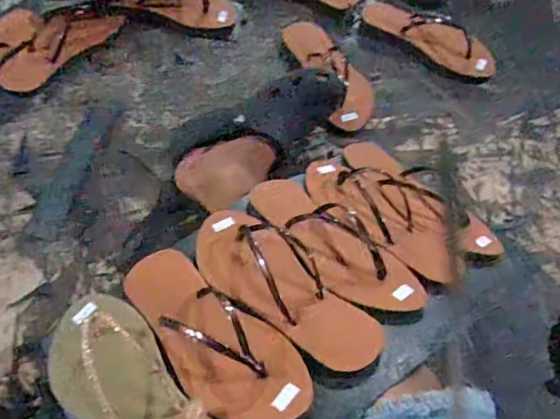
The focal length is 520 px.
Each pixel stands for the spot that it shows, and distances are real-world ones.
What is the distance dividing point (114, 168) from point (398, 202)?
39.6 cm

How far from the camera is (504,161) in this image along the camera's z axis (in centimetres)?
76.4

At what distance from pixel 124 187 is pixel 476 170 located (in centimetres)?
50.6

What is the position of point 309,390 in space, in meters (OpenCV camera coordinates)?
(0.025, 0.155, 0.445)

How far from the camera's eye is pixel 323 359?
46.4 cm

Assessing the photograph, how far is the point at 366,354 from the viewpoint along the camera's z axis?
1.534 ft

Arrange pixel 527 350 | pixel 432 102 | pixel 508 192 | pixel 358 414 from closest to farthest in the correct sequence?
pixel 358 414 < pixel 527 350 < pixel 508 192 < pixel 432 102

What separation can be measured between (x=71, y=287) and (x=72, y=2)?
19.92 inches

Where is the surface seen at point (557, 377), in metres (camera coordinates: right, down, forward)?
(0.335, 0.203, 0.627)

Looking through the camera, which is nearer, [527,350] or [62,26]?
[527,350]

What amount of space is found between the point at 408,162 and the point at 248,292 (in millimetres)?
360

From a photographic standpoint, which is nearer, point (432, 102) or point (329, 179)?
point (329, 179)

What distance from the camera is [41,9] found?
2.787 ft

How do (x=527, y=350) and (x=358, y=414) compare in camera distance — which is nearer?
(x=358, y=414)

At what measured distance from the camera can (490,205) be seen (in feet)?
2.426

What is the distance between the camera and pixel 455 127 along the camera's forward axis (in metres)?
0.788

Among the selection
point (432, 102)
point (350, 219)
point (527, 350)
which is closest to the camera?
point (350, 219)

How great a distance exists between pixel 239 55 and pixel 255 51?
1.09 inches

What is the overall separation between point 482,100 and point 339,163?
0.304 metres

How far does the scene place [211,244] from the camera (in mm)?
554

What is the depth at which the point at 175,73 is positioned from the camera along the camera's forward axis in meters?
0.839

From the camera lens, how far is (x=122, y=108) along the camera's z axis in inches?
31.80

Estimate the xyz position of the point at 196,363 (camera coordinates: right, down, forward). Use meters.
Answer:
(-0.075, 0.139, 0.469)
